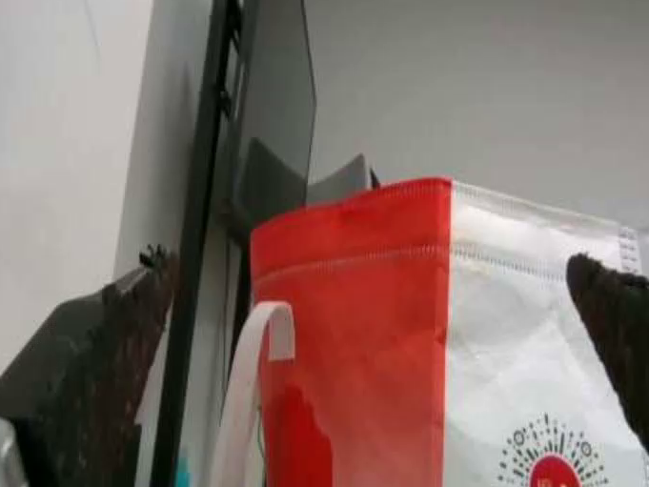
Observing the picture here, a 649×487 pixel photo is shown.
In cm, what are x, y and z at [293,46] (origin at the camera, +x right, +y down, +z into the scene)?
(-8.4, -39.4, 125.4)

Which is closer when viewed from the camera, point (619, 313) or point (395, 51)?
point (619, 313)

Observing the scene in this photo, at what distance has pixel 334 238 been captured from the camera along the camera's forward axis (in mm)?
236

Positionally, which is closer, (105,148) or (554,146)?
(105,148)

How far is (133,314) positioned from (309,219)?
15.3 centimetres

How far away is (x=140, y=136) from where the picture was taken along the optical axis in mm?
933

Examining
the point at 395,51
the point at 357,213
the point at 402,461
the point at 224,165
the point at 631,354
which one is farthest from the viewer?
the point at 395,51

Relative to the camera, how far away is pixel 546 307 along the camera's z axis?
0.203 meters

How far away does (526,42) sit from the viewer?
3.007 m

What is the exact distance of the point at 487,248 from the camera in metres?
0.207

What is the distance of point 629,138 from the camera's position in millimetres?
2951

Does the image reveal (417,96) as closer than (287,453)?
No

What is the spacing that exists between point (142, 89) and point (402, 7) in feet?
7.692

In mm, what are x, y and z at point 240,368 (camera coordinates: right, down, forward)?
(-44, 50, 243)

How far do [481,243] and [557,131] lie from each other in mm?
3155

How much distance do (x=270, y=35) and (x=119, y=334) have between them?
3.168 ft

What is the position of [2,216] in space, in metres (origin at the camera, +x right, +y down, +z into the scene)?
(-0.622, -0.038, 0.902)

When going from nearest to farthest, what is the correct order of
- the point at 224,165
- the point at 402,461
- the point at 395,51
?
the point at 402,461 → the point at 224,165 → the point at 395,51

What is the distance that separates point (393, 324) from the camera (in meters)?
0.207

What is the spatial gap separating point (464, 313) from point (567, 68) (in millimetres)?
3293

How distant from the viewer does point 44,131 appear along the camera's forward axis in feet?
3.025

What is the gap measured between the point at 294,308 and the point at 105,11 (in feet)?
2.974

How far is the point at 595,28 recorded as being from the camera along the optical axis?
3.039 m
